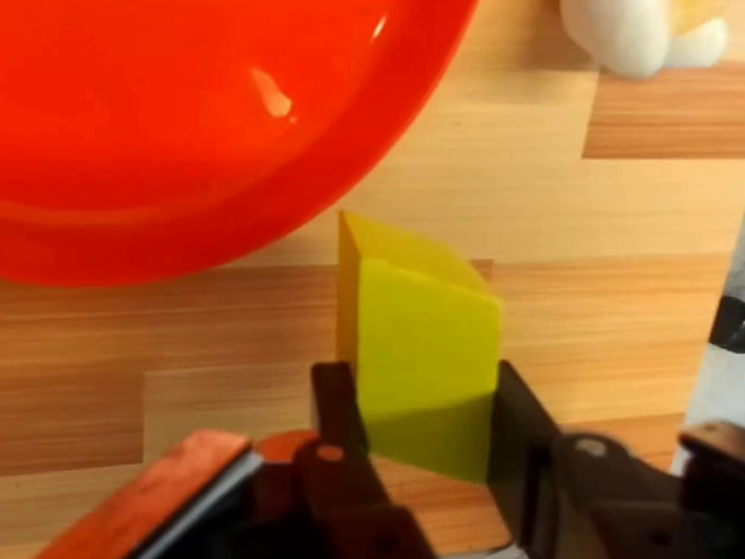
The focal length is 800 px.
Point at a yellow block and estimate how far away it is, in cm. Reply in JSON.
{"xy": [415, 304], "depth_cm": 15.1}
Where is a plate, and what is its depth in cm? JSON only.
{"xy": [75, 106], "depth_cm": 19.0}
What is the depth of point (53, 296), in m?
0.21
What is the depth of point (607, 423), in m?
0.28
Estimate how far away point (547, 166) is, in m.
0.23
